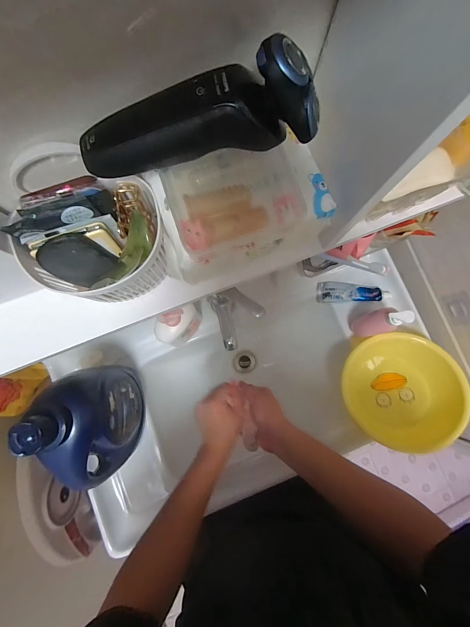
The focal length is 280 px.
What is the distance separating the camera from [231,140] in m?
0.187

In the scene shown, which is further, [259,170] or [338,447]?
[338,447]

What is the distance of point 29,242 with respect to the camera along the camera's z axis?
23.0 cm

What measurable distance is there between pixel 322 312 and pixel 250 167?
0.525 meters

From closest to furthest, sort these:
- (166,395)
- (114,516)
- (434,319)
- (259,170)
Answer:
(259,170) < (114,516) < (434,319) < (166,395)

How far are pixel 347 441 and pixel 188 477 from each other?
45.6cm

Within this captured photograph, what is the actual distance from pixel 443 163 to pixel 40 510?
849 mm

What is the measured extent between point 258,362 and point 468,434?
1.695 feet

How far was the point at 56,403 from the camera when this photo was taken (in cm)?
39.8

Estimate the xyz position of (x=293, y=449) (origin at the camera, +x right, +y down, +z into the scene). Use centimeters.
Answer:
(9.7, 22.4, 47.0)

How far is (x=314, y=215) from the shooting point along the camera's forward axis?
0.824 feet

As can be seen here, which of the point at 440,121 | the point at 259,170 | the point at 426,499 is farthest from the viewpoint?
the point at 426,499

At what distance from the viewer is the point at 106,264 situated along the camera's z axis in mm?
261

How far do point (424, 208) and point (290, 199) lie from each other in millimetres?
196

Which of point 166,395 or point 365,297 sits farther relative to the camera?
point 166,395

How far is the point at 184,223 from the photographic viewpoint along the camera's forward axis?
9.11 inches

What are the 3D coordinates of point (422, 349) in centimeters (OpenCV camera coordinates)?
(39.1, 7.5, 59.4)

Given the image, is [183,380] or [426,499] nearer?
[183,380]

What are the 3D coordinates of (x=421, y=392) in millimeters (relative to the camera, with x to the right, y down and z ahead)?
(398, 168, 608)

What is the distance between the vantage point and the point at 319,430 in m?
0.762

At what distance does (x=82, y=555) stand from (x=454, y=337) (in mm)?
960

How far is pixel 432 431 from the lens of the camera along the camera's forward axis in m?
0.591

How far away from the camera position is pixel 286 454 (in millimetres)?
476
